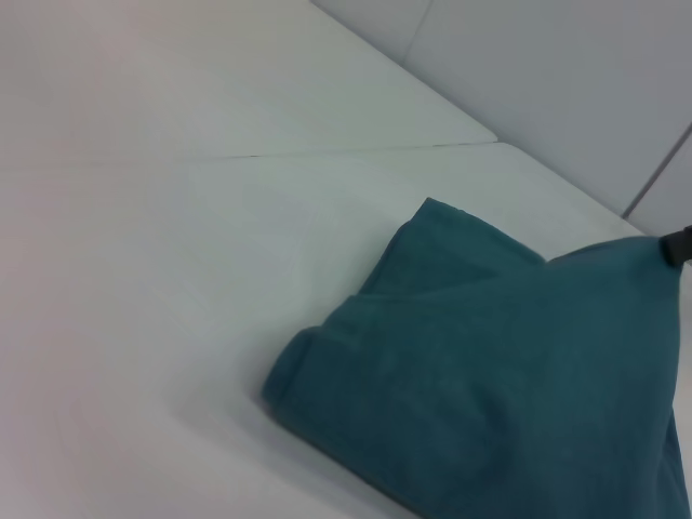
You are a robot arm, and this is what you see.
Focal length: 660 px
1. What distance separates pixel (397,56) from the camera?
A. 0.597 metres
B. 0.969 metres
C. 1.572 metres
B
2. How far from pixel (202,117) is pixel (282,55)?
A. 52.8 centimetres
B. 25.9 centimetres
B
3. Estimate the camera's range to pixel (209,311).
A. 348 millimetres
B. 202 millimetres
A
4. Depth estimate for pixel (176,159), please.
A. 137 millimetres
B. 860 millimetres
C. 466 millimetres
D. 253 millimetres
C
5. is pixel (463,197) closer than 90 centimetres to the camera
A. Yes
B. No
A
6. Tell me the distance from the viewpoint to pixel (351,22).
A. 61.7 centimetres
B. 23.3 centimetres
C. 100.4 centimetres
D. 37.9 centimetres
C
